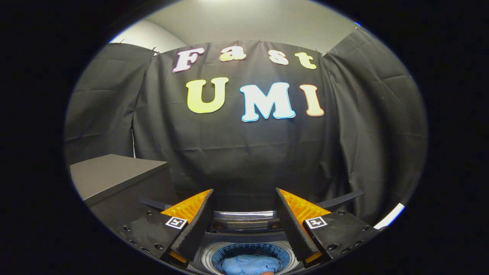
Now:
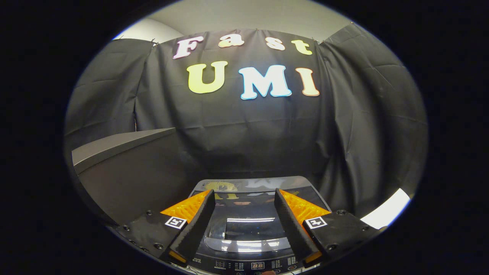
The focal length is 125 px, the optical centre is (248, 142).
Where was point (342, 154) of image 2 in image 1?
[346, 177]
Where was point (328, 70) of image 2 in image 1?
[333, 85]
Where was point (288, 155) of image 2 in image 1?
[290, 179]
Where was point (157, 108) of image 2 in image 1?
[155, 126]
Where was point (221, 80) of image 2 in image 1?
[221, 98]
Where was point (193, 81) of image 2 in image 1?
[192, 99]
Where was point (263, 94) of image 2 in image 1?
[266, 115]
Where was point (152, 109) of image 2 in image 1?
[150, 126]
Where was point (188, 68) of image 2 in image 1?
[188, 84]
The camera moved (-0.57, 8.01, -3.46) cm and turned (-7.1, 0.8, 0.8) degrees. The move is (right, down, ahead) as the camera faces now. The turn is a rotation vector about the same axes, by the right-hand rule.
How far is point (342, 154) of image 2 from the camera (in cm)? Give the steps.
Match in image 1: (346, 177)
Lens distortion: too large to triangulate
Depth by eye ≈ 68.6 cm
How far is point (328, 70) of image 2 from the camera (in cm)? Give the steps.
Match in image 1: (333, 85)
Lens distortion: too large to triangulate
Depth by eye ≈ 74.6 cm
